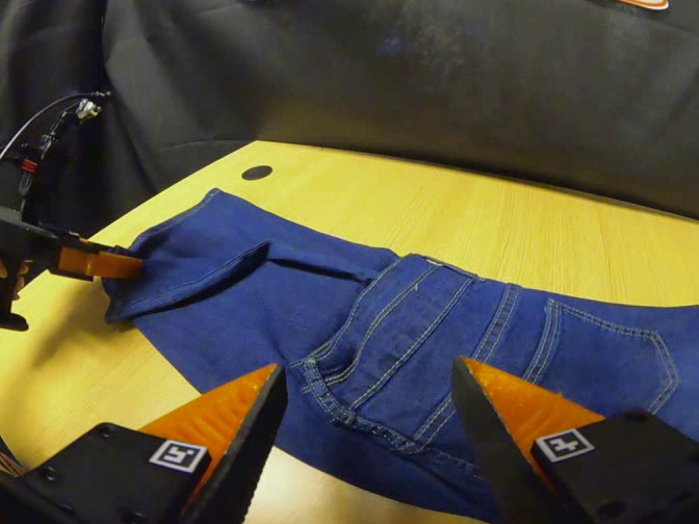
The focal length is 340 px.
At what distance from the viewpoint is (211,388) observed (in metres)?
0.24

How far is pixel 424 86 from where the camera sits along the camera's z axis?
0.42m

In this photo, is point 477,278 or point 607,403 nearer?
point 607,403

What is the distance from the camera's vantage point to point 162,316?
0.30 meters

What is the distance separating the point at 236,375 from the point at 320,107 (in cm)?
50.9

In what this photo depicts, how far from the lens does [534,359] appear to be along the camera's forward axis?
0.637 feet

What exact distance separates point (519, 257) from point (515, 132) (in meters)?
0.22

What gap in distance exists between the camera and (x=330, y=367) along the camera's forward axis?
0.23 metres

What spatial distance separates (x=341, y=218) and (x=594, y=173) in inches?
15.37

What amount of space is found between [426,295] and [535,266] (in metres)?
0.16

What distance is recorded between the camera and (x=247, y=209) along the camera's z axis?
0.44 meters

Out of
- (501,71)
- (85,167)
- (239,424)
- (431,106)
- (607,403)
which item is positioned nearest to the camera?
(239,424)

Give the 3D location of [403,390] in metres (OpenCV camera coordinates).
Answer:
(0.033, 0.096, 0.201)

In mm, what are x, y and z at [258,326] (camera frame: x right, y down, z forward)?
(-82, 68, 288)

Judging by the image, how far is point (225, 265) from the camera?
1.130 ft

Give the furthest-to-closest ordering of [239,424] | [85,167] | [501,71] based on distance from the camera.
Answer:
[85,167] > [501,71] > [239,424]

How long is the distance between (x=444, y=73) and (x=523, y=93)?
0.388 ft

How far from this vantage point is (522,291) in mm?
248

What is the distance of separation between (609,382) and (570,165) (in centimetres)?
38.0

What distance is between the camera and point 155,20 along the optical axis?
0.47 meters

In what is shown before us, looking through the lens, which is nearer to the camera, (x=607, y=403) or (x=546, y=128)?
(x=607, y=403)

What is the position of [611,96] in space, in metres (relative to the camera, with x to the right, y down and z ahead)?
(0.346, -0.236, 0.281)

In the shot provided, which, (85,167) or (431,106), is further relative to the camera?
(85,167)
